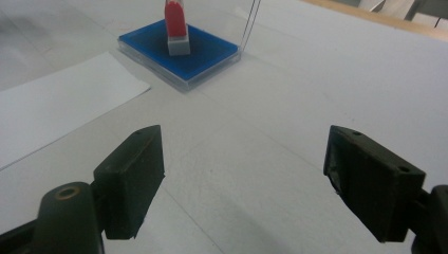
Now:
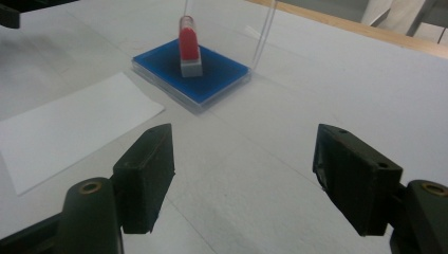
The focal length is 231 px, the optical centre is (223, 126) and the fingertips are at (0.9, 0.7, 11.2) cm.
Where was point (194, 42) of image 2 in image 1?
[181, 18]
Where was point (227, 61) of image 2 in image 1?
[216, 40]
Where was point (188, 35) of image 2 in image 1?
[174, 10]
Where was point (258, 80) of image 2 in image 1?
[248, 60]
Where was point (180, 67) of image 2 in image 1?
[167, 45]
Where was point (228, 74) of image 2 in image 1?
[217, 53]
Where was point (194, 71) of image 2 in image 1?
[182, 49]
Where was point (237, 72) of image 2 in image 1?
[226, 51]
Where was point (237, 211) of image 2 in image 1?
[222, 186]
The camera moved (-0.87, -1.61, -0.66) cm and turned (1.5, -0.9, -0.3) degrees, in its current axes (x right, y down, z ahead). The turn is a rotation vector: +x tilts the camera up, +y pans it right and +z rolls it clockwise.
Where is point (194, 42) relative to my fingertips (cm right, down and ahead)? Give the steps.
Same point in image 1: (181, 18)
Lens distortion: small
Without the rotation = (181, 18) rotated by (-1.5, 0.9, 0.3) degrees = (186, 25)
Parallax in y = 25 - 42 = -17 px
Pixels from centre = 25 - 126 = -101 px
Depth = (focal length * move down - pixels from centre * move ahead) / parallax = (231 * (-1.61) - (-101) * (-0.66)) / (-17) = (-371.91 - 66.66) / (-17) = -438.57 / (-17) = 25.8 cm
Right of the camera = (x - centre x) * depth / focal length = (194 - 223) * 25.8 / 231 = -3.2 cm
Down from the camera = (y - centre y) * depth / focal length = (42 - 126) * 25.8 / 231 = -9.4 cm
From the fingertips = (right, down, depth) - fingertips = (-3.2, -9.4, 25.8) - (0.9, 0.7, 11.2) = (-4.1, -10.1, 14.6) cm
Between the fingers? no
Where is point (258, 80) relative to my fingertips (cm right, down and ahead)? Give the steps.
Same point in image 1: (248, 60)
Lens distortion: small, but the shift is too small to rely on once the turn is undone
Depth by eye ≈ 28.8 cm
Right of the camera = (x - centre x) * depth / focal length = (258 - 223) * 28.8 / 231 = 4.4 cm
Down from the camera = (y - centre y) * depth / focal length = (80 - 126) * 28.8 / 231 = -5.7 cm
From the fingertips = (right, down, depth) - fingertips = (4.4, -5.7, 28.8) - (0.9, 0.7, 11.2) = (3.5, -6.4, 17.6) cm
Between the fingers? no
